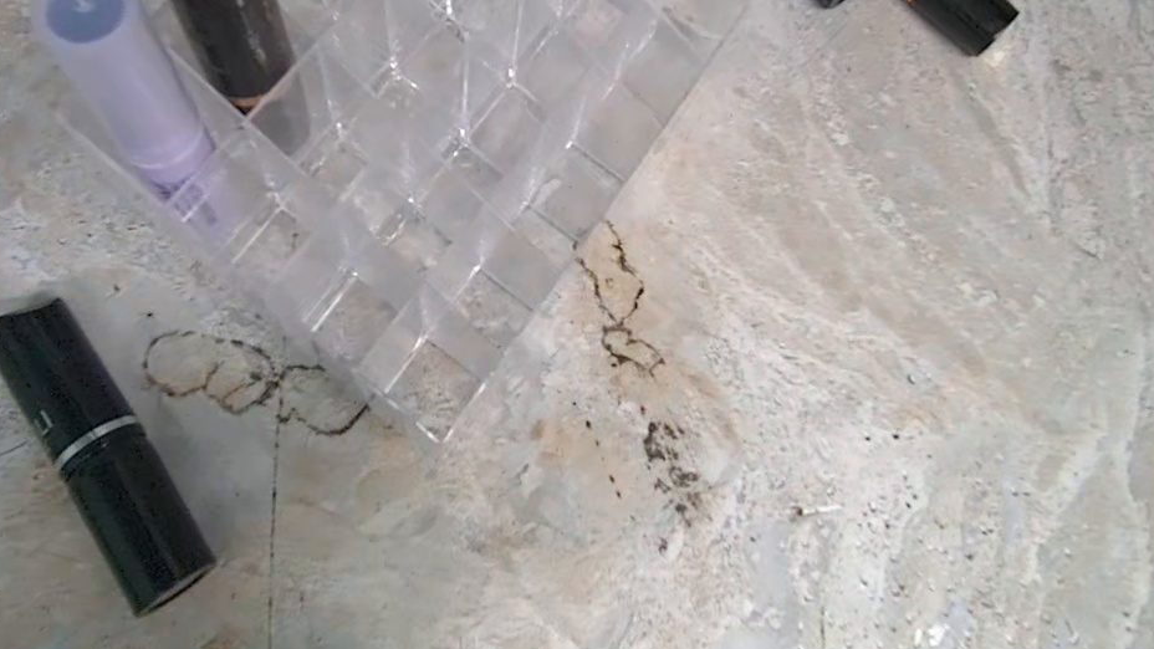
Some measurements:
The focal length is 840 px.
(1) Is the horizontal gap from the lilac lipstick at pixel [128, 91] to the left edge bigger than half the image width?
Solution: no
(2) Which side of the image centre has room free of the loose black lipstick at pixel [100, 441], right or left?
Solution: right
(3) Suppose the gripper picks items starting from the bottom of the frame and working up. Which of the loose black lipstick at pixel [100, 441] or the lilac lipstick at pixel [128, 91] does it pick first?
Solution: the loose black lipstick
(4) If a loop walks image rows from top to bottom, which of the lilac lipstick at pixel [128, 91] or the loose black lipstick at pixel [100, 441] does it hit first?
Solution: the lilac lipstick
